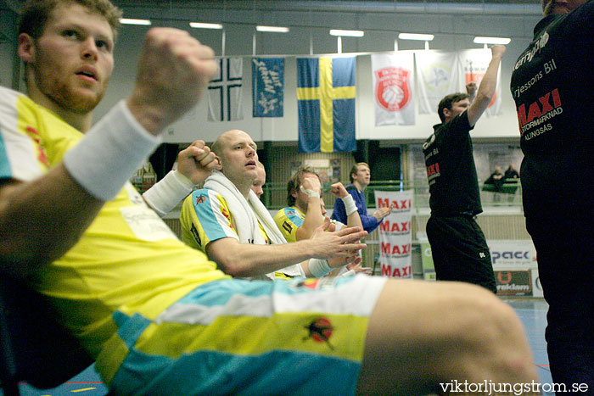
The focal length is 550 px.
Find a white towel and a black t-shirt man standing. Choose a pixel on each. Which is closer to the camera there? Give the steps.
White towel: pixel (249, 217), depth ≈ 251.2 cm
Black t-shirt man standing: pixel (458, 186), depth ≈ 320.6 cm
Depths: 251.2 < 320.6
Closer to the camera: white towel
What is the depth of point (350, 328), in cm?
127.6
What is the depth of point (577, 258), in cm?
191.4
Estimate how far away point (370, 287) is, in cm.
130.6
